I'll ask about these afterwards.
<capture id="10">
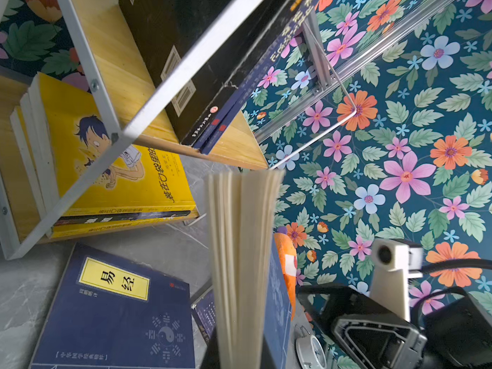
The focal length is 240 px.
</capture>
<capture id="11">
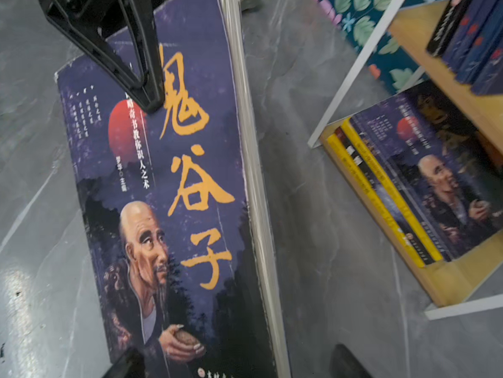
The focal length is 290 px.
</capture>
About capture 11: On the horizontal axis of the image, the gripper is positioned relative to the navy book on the right.
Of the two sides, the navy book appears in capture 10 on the left.
